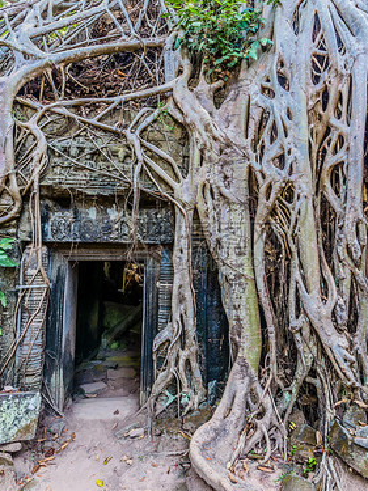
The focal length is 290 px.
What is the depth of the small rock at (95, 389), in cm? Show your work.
Edges: (81, 391), (107, 386)
Actual span ≈ 32.4 cm
Span in pixels = √((107 - 81)² + (391 - 386)²) = 26 px
Depth = focal length × actual span / span in pixels = 290 × 32.4 / 26 = 361.4 cm
